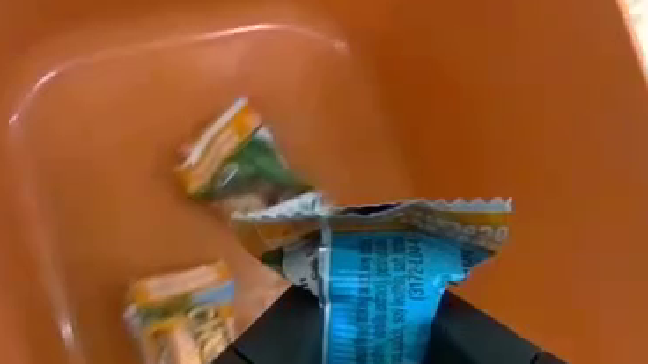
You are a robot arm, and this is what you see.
How far from the camera would you say the point at (136, 43) is? No need to be exact. about 0.23 m
does the camera sit more than 0.05 m from the point at (421, 213) yes
How far is the point at (78, 350) from me, looking through this camera? No need to be exact. about 0.20 m
Does the point at (458, 261) sit beyond the 0.05 m mark from the camera? yes
Need the farther of the point at (633, 67) and the point at (113, 171) from the camera. the point at (113, 171)
Estimate the camera's range to the point at (219, 333). No need to be exact. about 0.19 m
